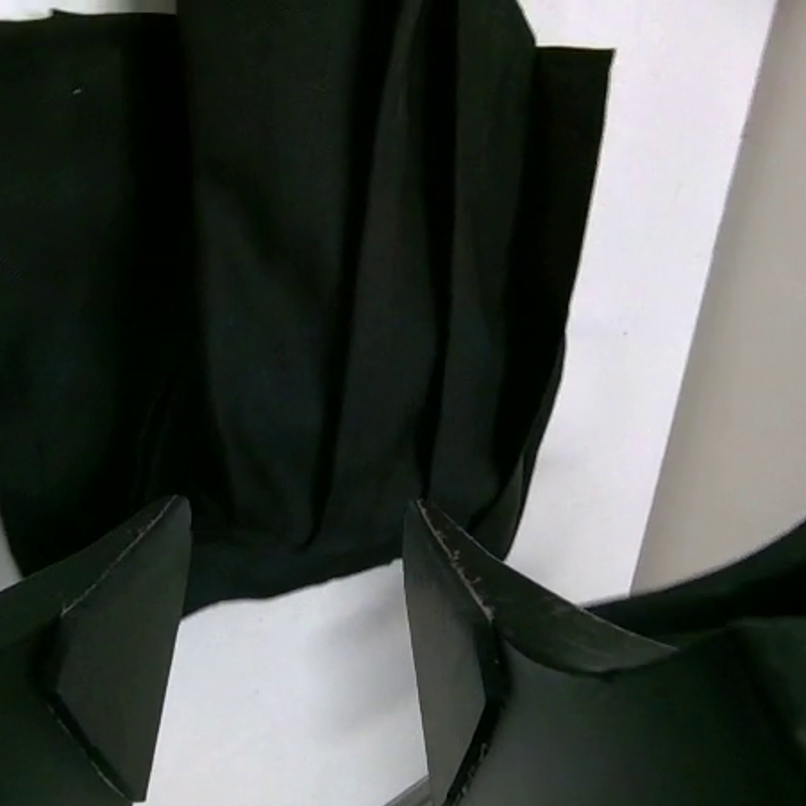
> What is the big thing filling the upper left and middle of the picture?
A folded piece of dark fabric
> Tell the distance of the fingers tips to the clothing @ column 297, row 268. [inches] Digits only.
3.2
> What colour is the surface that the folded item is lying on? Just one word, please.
White
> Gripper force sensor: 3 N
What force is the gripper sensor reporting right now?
The gripper force sensor reads 3 N.
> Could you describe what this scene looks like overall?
A piece of dark, nearly black fabric with several folds lies on a white surface. Two dark gripper fingers with scuffed edges reach in from the bottom of the picture, and a plain greyish-beige area is visible along the right side.
